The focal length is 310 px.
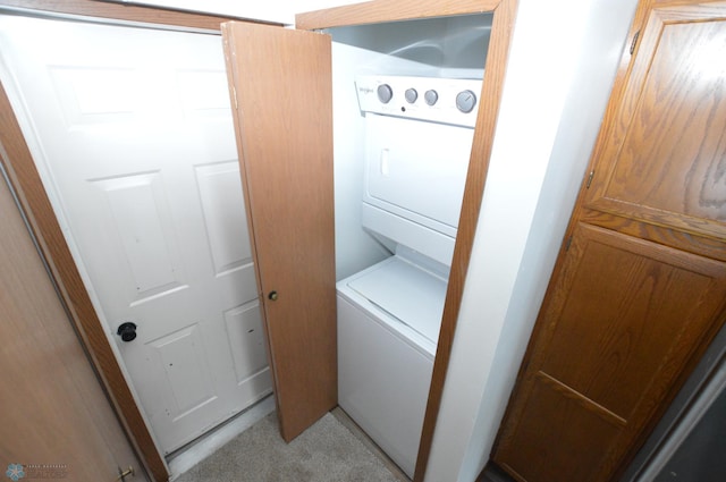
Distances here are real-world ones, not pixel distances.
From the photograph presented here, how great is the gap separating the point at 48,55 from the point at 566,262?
1732 millimetres

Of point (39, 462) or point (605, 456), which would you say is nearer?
point (39, 462)

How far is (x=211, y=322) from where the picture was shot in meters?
1.50

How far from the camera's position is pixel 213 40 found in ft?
3.76

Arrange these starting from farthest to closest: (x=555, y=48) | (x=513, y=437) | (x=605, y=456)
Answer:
(x=513, y=437), (x=605, y=456), (x=555, y=48)

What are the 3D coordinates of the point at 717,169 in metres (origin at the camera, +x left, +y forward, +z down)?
(-0.91, 0.80, -0.18)

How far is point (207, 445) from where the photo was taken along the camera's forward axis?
1.62 metres

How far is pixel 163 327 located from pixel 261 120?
99cm

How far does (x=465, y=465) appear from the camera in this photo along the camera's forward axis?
1.16 m

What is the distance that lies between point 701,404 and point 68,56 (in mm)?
1898

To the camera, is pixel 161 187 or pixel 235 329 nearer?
pixel 161 187

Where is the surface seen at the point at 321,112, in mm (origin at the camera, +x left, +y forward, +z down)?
(152, 1145, -471)

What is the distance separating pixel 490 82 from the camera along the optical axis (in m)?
0.69

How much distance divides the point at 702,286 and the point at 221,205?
1.66 m

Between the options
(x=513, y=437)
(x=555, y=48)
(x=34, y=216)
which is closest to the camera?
(x=555, y=48)

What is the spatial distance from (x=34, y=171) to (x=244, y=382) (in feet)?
4.46

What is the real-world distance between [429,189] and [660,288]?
77cm

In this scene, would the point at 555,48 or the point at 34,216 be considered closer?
the point at 555,48

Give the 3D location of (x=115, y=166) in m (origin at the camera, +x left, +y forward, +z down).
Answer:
(0.84, 1.05, -0.25)

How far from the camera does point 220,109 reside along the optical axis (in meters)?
1.23

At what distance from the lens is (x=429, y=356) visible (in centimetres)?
112

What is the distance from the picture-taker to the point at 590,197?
1.02 m

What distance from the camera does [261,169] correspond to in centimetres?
103
